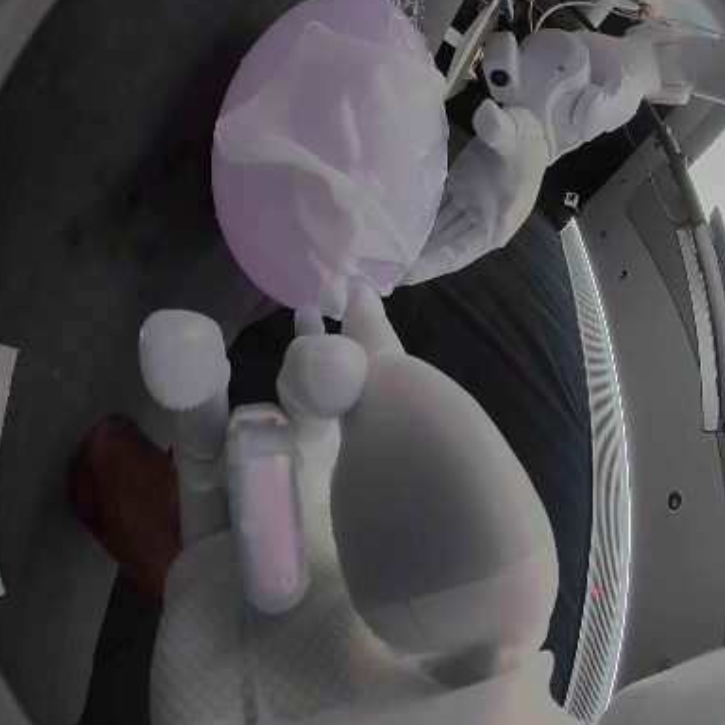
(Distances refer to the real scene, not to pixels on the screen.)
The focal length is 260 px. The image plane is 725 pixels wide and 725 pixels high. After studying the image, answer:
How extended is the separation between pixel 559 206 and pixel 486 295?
212.8 centimetres

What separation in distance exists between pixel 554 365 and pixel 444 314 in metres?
0.781

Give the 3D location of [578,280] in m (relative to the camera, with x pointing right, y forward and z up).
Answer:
(1.892, 1.718, 0.613)

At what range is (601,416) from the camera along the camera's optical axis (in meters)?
1.095

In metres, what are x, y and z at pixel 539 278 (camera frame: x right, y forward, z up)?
(1.202, 1.465, 0.480)

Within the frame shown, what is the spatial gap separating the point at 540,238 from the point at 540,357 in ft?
4.055

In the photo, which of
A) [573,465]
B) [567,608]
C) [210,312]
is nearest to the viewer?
[210,312]

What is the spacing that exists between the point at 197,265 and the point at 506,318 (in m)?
1.258

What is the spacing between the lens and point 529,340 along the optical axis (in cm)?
113.5

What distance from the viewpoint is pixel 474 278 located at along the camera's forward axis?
1125 millimetres

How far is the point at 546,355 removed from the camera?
1.164 m

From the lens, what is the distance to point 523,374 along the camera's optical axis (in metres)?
1.019

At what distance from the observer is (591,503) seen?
3.001 ft

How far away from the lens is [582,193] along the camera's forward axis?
184.5 centimetres

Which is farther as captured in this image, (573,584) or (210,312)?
(573,584)

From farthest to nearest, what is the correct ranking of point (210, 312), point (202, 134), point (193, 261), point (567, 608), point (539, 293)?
point (539, 293), point (567, 608), point (210, 312), point (193, 261), point (202, 134)

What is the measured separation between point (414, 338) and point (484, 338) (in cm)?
35.6

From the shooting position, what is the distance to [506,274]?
4.183 ft

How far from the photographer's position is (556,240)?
2016 millimetres

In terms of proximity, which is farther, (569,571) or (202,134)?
(569,571)

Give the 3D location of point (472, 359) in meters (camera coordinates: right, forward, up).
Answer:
(0.423, 0.923, 0.012)

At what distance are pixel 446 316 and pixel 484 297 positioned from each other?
0.980 feet

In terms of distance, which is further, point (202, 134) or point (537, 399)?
point (537, 399)
